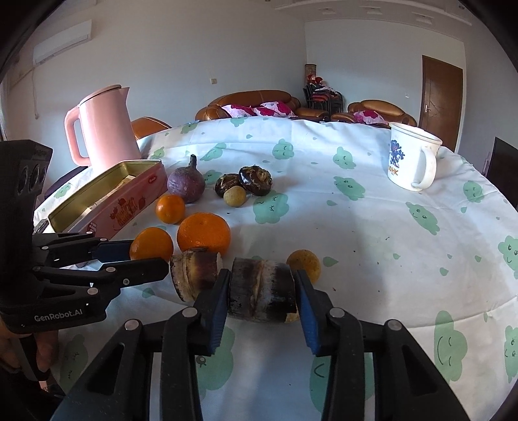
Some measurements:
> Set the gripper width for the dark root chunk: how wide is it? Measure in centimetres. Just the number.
3.4
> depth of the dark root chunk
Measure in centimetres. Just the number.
9.7
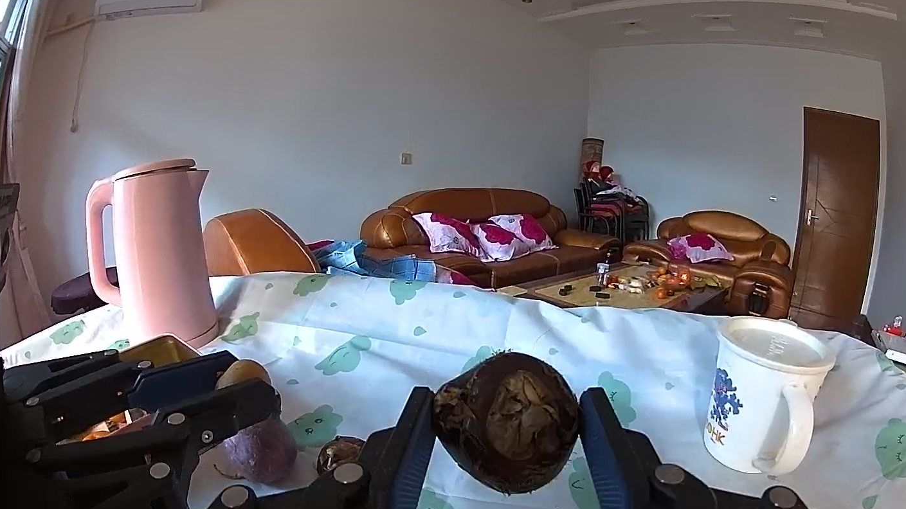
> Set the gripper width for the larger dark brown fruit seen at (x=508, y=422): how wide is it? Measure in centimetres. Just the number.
4.0
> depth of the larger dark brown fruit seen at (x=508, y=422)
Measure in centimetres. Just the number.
10.4
